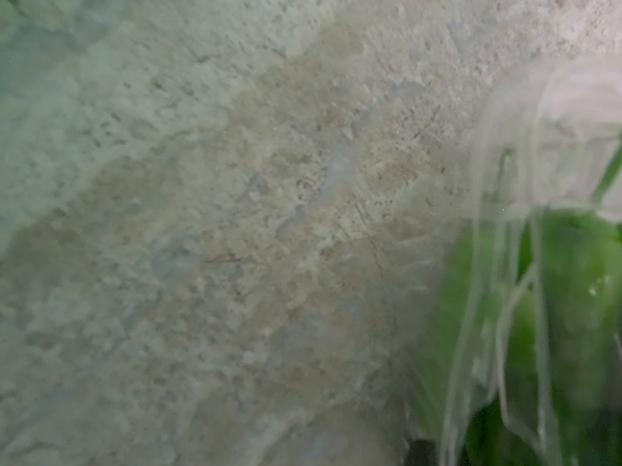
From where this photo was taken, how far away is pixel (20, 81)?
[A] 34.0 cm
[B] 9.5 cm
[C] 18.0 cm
[B] 9.5 cm
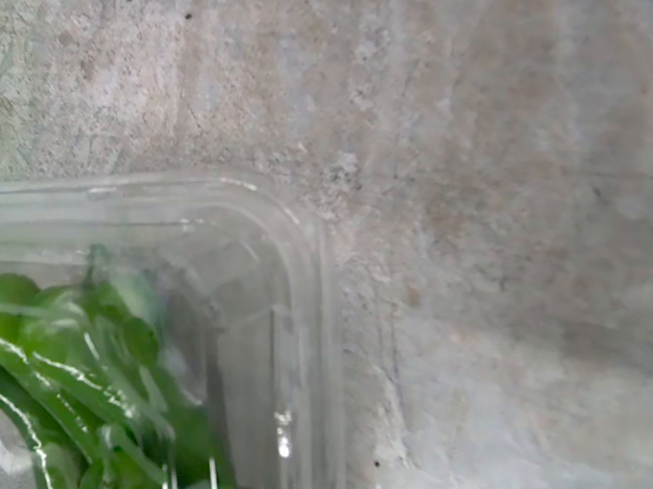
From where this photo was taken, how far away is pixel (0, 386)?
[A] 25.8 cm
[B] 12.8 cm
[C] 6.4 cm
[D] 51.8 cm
[B] 12.8 cm
